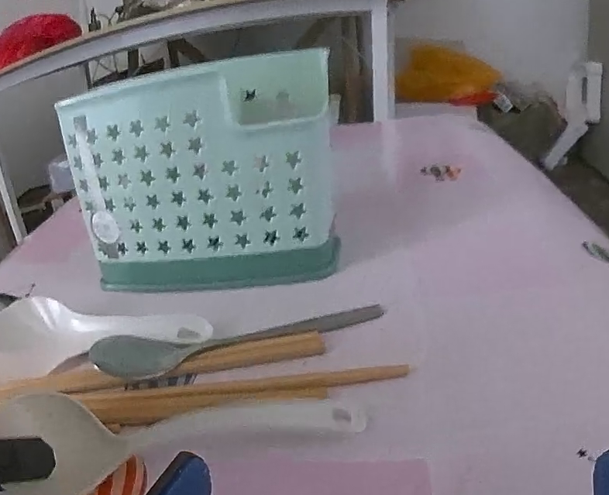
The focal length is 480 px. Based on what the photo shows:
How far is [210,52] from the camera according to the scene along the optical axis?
1.85 metres

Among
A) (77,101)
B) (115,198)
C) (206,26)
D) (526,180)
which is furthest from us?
(206,26)

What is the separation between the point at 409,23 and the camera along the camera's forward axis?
6.211ft

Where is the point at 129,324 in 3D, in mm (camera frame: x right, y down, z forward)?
(-108, 42, 274)

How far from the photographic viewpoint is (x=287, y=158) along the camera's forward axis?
26.6 cm

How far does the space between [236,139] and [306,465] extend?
17.3cm

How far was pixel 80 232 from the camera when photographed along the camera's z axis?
0.44m

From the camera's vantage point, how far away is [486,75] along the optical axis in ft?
5.79

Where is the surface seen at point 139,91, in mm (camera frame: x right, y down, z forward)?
(-96, -90, 251)

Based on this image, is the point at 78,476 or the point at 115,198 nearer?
the point at 78,476

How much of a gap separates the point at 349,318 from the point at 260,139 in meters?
0.11

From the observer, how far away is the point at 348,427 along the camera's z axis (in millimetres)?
184

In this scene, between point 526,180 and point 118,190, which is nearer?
point 118,190

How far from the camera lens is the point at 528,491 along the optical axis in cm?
13.9

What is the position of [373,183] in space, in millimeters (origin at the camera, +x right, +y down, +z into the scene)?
(63, -60, 442)

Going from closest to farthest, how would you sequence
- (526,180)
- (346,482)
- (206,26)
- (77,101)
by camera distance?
(346,482), (77,101), (526,180), (206,26)

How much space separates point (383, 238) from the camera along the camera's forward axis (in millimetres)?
335

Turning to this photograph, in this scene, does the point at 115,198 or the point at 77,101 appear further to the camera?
the point at 115,198

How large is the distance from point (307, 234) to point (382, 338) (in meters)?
0.09

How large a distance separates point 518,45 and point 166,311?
6.778 feet

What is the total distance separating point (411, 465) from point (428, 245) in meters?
0.18

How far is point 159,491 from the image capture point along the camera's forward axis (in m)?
0.09

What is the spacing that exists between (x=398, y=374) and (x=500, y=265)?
0.389 feet
